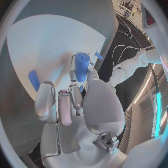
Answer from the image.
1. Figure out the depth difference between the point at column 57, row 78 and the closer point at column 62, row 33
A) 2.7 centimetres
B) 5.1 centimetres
B
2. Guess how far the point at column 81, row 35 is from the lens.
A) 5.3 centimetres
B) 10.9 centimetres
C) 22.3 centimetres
B
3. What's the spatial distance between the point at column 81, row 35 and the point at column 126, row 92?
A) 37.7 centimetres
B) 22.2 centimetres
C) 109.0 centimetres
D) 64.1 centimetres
C
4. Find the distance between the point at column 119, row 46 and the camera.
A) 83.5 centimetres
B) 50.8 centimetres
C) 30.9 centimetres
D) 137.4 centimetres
B
